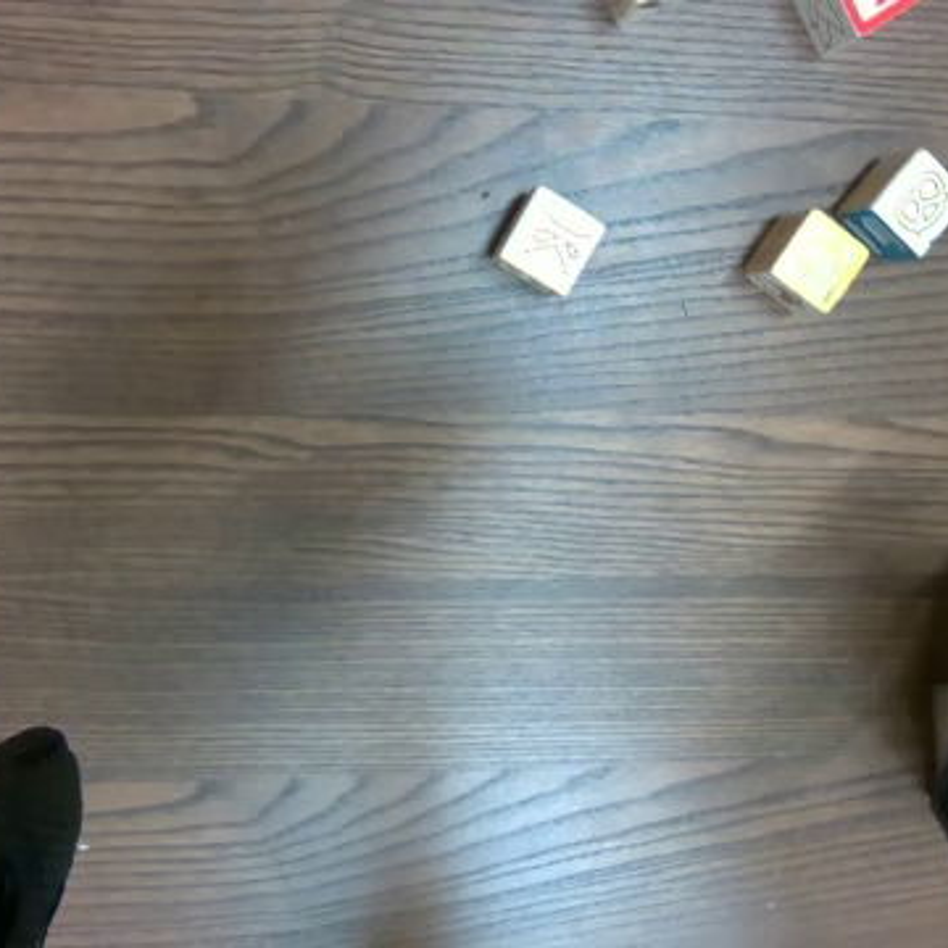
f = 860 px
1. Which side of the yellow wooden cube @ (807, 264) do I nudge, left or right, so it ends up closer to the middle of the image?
Right
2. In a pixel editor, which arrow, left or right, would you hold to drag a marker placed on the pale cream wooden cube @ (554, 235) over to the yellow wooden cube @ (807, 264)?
Right
